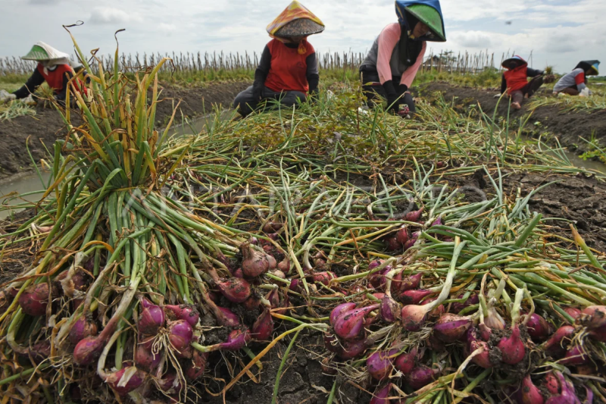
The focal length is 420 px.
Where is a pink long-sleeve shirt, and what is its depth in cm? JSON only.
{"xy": [392, 57], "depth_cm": 301.4}
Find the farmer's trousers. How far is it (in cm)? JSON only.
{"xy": [267, 94], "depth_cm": 322.3}
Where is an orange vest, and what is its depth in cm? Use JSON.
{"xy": [288, 67], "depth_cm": 313.9}
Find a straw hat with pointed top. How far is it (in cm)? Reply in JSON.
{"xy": [44, 53], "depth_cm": 372.9}
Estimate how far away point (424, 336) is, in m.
1.068
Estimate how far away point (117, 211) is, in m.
1.217
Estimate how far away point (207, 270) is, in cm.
120.4
